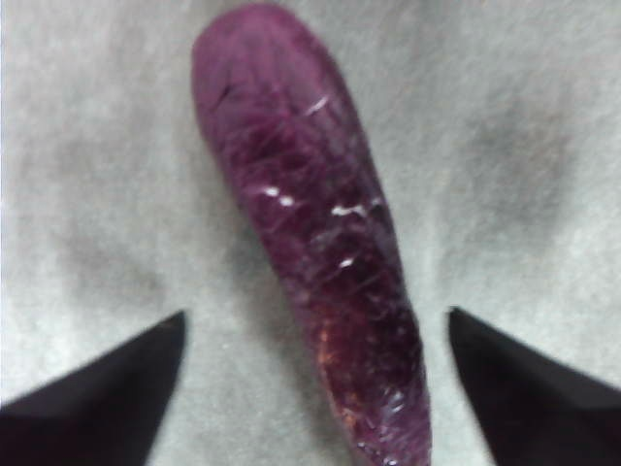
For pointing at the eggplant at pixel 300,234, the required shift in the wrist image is up.
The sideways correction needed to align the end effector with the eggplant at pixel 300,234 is 0.4 centimetres to the left.
